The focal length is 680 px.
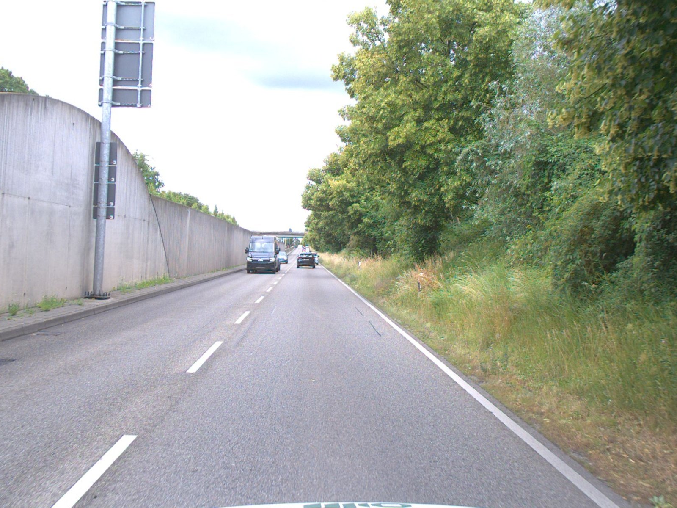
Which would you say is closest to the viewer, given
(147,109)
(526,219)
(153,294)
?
(526,219)

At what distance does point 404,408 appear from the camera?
6.92 metres

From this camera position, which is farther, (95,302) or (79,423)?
(95,302)

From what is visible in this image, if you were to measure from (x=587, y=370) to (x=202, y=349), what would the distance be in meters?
5.68

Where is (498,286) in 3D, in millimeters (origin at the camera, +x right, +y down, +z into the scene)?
(2956, 567, 12704)

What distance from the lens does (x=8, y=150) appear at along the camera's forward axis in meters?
13.2

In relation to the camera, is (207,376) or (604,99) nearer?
(604,99)

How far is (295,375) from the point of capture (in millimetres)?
8533

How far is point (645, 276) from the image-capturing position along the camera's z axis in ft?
28.3

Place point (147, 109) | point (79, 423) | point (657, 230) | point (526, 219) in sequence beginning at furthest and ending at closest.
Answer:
point (147, 109), point (526, 219), point (657, 230), point (79, 423)

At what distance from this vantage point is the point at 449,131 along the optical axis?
21.4 meters

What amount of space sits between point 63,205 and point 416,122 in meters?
11.1

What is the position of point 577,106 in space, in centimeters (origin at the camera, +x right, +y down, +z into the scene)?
(232, -136, 667)

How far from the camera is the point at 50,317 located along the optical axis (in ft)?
44.3

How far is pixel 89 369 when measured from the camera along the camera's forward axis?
28.6 ft

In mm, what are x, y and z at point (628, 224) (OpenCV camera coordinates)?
(4159, -405, 9917)

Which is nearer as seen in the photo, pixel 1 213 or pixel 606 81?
pixel 606 81

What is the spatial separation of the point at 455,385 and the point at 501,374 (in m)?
0.77

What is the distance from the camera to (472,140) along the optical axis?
2118cm

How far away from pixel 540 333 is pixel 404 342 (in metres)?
2.53

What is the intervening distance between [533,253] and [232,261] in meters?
39.5

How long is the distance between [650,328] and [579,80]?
3358 millimetres

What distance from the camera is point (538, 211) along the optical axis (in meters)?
15.5
